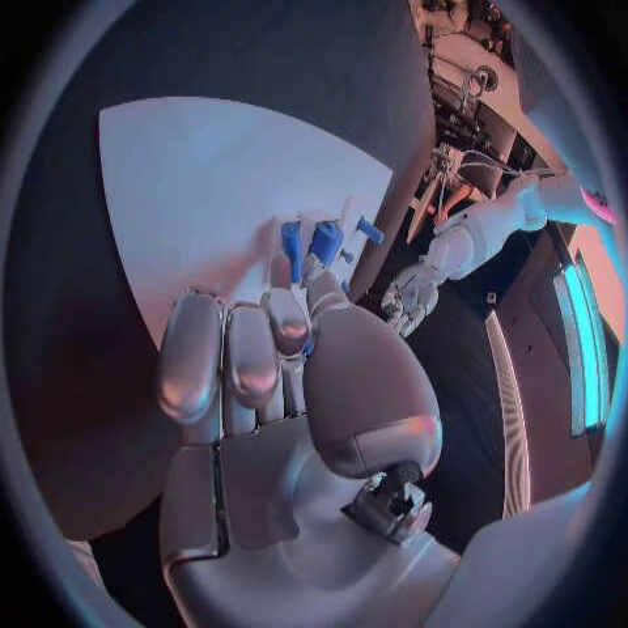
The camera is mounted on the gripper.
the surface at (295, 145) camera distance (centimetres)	11
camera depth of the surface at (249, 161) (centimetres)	10
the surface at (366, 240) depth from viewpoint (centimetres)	37
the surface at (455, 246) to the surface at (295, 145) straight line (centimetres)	40
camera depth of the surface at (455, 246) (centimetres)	31
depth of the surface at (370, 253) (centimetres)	47
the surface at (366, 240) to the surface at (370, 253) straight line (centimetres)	11
